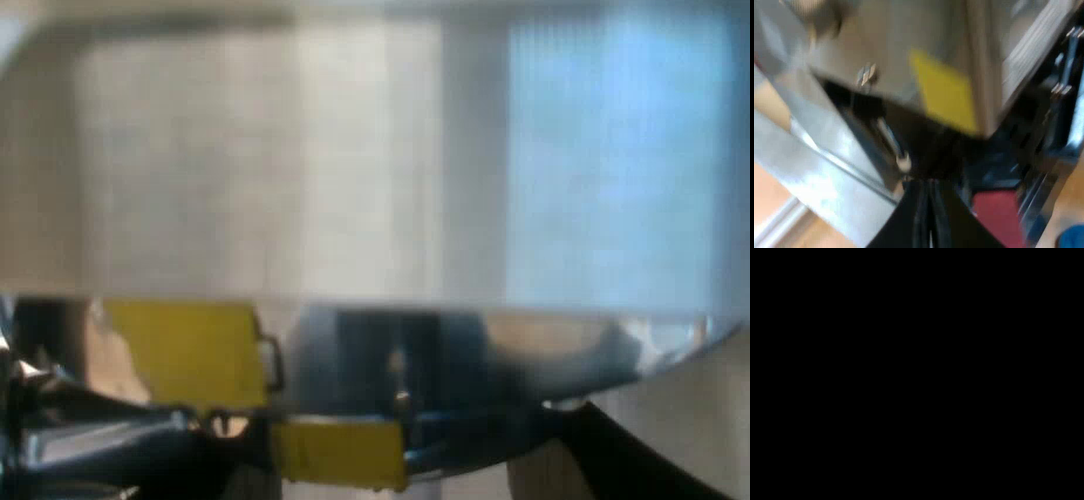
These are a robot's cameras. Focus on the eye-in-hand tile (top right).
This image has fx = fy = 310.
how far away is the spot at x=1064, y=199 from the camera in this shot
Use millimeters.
326 mm.
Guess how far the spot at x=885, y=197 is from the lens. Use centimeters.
30.7 cm.
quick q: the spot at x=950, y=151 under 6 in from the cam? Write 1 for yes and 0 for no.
0
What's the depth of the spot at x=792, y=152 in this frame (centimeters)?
36.3 cm.
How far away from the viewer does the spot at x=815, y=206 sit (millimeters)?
315 mm.
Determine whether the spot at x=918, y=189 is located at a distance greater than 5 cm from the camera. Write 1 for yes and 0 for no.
1
